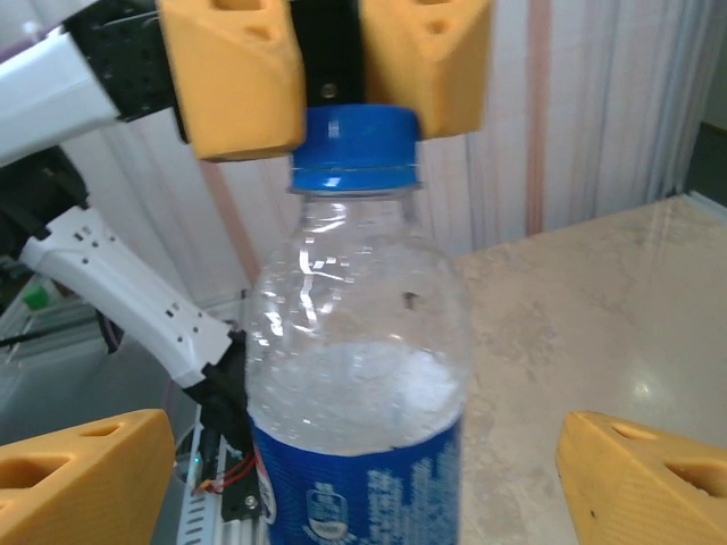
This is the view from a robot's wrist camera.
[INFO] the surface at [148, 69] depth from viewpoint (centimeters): 26
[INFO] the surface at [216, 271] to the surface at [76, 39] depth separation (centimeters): 53
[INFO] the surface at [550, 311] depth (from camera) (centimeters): 62
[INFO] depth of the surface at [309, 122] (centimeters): 9
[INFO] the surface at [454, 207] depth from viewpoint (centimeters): 79
